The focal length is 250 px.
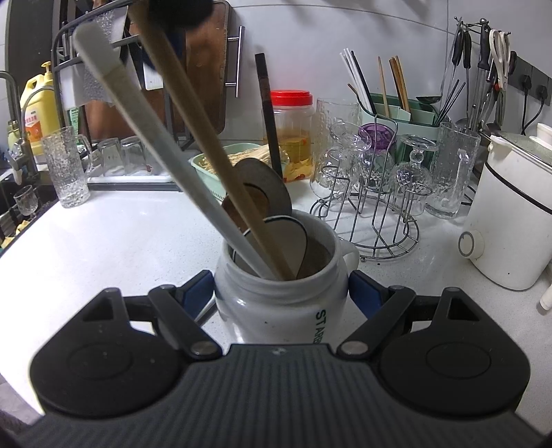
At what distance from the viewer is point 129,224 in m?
0.365

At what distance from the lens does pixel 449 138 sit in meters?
0.328

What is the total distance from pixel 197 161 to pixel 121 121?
254 mm

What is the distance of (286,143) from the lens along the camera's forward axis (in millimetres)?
449

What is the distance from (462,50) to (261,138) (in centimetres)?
49.5

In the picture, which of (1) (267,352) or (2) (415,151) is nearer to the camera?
(1) (267,352)

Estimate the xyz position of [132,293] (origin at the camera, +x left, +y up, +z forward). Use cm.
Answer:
(17.1, -9.5, 25.0)

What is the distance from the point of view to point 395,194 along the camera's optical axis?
0.358m

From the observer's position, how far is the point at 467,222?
1.015ft

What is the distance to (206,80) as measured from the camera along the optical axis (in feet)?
1.442

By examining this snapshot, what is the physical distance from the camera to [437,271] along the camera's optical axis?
0.285 m

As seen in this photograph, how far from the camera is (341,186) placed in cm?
36.8

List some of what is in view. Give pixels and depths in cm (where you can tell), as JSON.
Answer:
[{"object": "white mug", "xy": [279, 299], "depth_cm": 10.3}, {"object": "wire rack", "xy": [376, 213]}, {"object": "green basket", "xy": [208, 176]}, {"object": "white appliance", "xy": [511, 213]}, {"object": "red-lidded jar", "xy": [291, 131], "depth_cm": 45.0}]

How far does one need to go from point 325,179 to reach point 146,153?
366 millimetres

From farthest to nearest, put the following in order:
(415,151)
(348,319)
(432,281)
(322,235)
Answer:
1. (415,151)
2. (432,281)
3. (348,319)
4. (322,235)

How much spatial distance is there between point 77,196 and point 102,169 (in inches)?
3.98

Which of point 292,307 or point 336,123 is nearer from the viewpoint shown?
point 292,307

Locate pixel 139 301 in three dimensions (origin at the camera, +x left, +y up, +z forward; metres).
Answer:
(0.050, -0.032, 0.078)
